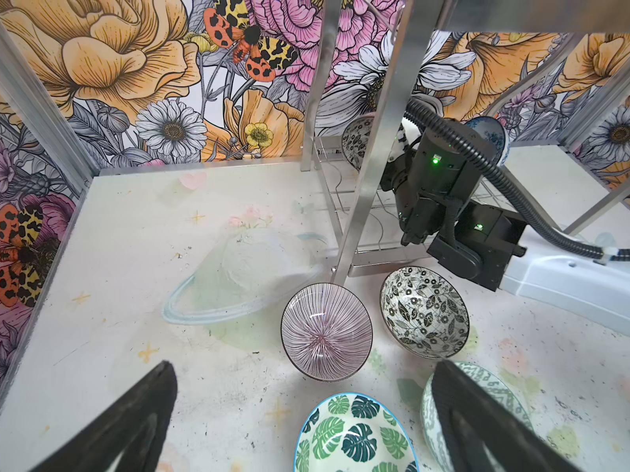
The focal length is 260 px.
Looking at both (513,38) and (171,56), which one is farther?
(513,38)

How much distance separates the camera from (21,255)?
388 mm

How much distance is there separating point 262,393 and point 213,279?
0.172m

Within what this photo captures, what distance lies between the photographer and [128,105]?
46.4 cm

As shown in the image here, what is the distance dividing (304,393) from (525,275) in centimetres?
27.5

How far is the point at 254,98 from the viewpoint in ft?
1.647

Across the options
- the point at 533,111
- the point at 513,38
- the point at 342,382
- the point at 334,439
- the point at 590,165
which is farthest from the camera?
the point at 590,165

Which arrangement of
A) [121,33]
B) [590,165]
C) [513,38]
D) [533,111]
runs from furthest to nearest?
1. [590,165]
2. [533,111]
3. [513,38]
4. [121,33]

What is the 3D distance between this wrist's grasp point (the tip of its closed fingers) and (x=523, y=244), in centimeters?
26.5

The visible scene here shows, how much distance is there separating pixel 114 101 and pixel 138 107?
0.037 metres

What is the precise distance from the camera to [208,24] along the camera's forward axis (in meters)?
0.399

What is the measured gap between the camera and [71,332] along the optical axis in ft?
1.149

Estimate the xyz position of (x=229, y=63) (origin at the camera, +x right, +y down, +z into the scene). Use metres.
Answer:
(-0.149, -0.281, 0.447)

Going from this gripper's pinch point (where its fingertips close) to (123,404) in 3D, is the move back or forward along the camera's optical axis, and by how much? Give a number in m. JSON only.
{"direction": "back", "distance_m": 0.026}

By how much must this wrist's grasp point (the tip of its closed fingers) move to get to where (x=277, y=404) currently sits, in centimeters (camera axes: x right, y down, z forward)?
(-4.4, 14.6, 23.6)

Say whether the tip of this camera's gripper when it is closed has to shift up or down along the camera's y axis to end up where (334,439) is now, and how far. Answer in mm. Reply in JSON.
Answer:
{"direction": "down", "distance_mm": 169}

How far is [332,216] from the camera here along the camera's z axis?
496 mm

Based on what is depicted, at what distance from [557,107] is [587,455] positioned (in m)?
0.706

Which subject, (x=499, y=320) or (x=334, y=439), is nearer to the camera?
(x=334, y=439)

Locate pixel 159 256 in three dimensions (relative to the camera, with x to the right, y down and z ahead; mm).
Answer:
(-255, 31, 425)

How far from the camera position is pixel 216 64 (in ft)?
1.453

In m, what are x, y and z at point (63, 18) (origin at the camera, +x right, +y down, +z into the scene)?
(-0.363, -0.293, 0.358)

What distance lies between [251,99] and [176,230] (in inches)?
10.63

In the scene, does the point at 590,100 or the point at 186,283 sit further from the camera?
the point at 590,100

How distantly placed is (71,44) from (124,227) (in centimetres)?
27.1

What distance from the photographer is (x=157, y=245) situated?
0.437 m

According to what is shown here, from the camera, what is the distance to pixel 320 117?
55.9 cm
